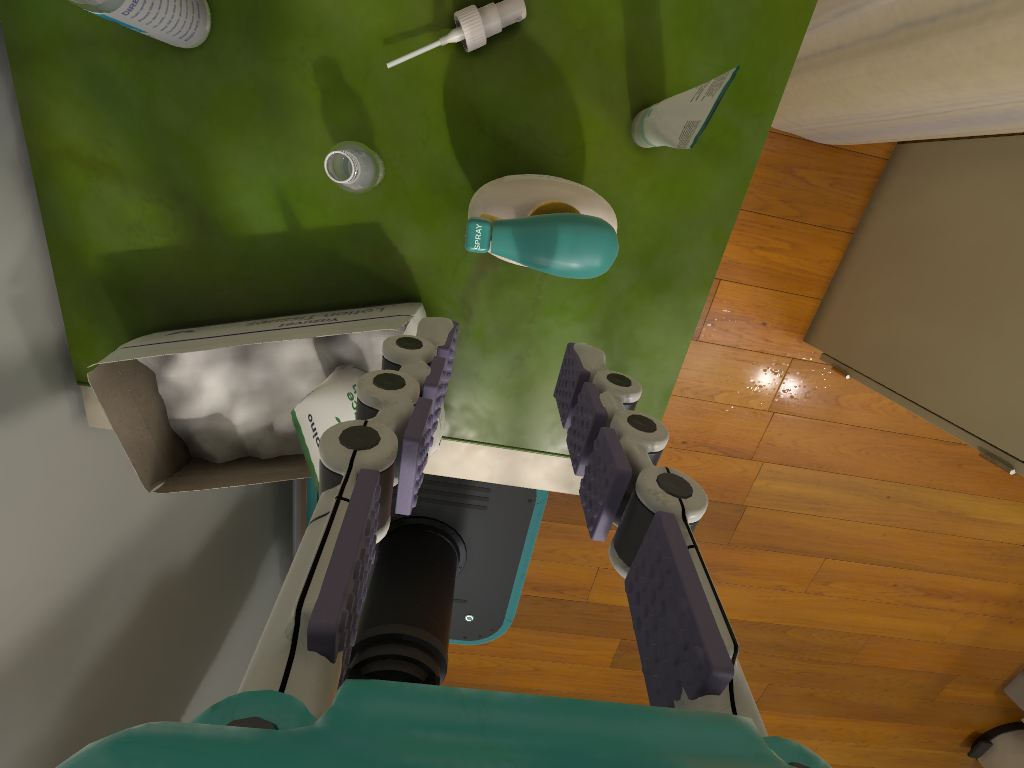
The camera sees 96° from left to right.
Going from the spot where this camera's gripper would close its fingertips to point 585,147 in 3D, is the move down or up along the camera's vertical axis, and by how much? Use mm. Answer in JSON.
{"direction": "up", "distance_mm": 173}

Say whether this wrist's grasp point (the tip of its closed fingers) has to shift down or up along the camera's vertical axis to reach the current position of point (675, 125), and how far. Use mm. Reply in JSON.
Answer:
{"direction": "up", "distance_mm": 148}

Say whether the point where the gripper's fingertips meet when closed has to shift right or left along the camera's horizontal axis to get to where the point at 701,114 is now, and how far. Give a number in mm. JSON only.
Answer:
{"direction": "right", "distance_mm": 101}

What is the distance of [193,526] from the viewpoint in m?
0.655

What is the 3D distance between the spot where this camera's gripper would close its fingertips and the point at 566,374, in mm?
21

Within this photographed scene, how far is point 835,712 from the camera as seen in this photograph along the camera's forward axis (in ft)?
5.401

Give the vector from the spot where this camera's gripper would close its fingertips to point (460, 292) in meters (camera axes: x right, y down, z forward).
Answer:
(-0.041, -0.075, 0.229)

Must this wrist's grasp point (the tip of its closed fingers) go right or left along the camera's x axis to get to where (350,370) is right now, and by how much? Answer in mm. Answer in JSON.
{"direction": "left", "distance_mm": 119}

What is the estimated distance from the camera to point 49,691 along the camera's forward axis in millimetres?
444

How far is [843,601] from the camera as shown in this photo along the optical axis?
141.0 cm

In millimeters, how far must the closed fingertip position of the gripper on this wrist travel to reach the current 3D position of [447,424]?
288

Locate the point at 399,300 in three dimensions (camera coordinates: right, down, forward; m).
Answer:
(-0.093, -0.069, 0.380)

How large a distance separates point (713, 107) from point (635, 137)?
104 mm

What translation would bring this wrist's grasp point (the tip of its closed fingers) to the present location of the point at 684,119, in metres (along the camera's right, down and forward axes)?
(0.097, -0.148, 0.107)

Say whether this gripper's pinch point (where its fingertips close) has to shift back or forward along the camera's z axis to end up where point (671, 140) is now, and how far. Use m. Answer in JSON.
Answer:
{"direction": "forward", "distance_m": 0.116}

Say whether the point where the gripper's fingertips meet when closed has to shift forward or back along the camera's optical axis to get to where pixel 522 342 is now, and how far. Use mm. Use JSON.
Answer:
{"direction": "forward", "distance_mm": 248}

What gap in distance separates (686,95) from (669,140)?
0.98 inches

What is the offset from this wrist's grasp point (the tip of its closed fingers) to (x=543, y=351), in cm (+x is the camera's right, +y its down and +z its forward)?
(2.9, -2.9, 25.2)

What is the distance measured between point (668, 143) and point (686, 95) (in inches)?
1.02

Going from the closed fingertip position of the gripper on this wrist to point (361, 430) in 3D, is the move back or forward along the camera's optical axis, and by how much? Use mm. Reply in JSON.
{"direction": "back", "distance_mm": 57}
